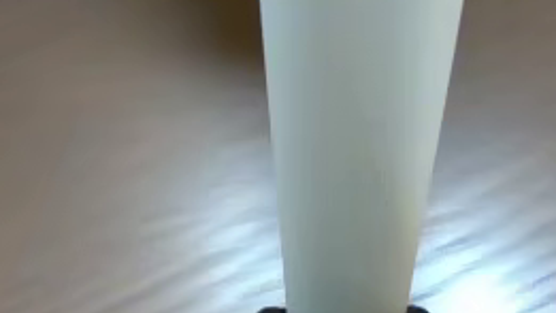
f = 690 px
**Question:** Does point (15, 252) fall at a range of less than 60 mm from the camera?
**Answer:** nope

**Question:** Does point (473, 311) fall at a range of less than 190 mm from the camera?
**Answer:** yep

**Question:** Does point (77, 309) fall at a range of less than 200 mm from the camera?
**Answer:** yep

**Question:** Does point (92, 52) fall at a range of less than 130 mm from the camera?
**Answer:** yep

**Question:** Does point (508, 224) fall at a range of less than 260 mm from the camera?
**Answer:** yep

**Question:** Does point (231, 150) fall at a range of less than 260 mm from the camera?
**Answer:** yep

